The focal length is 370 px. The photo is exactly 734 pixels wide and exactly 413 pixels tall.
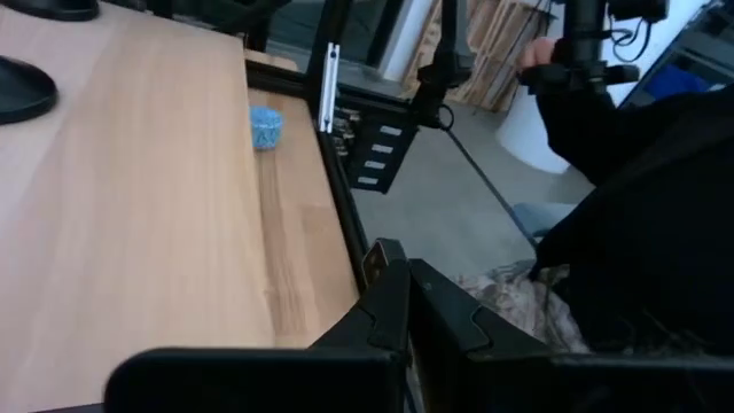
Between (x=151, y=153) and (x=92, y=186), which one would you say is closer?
(x=92, y=186)

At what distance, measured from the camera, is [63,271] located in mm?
154

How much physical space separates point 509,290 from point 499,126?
3.07 metres

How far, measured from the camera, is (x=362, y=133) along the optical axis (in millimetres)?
763

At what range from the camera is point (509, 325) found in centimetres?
6.7

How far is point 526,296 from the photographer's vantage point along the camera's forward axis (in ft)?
2.38

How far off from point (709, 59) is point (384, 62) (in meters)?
2.48

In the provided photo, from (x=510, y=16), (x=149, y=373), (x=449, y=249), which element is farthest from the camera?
(x=510, y=16)

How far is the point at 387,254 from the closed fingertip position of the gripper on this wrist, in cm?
26.7

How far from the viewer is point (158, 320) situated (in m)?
0.15

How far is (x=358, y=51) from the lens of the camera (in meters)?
3.65

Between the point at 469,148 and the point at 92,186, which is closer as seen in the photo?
the point at 92,186

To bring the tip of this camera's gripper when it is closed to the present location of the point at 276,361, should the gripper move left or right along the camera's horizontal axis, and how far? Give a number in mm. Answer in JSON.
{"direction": "left", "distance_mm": 19}

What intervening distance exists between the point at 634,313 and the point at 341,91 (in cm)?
62.9

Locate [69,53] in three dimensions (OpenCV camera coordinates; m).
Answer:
(-0.225, -0.118, 0.275)

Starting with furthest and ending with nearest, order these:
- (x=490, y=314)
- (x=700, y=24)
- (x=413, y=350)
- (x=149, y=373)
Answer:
1. (x=700, y=24)
2. (x=413, y=350)
3. (x=490, y=314)
4. (x=149, y=373)

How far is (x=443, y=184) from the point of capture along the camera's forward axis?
88.63 inches

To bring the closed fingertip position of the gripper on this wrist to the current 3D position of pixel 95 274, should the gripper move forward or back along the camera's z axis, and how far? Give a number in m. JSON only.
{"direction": "forward", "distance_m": 0.048}

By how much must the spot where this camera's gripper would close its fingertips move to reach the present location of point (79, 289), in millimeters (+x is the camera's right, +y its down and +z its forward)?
(-130, 13, 42)

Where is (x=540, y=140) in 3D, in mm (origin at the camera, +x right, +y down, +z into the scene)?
(1337, -551, 2899)

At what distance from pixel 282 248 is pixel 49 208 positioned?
0.792ft

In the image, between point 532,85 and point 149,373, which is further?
point 532,85

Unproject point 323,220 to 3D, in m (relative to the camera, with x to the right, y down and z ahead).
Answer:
(-0.058, 0.013, 0.464)

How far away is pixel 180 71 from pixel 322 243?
22.4 centimetres

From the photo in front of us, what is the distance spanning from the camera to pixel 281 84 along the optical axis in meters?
0.68

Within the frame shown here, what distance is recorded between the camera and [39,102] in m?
0.21

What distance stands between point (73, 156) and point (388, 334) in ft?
0.73
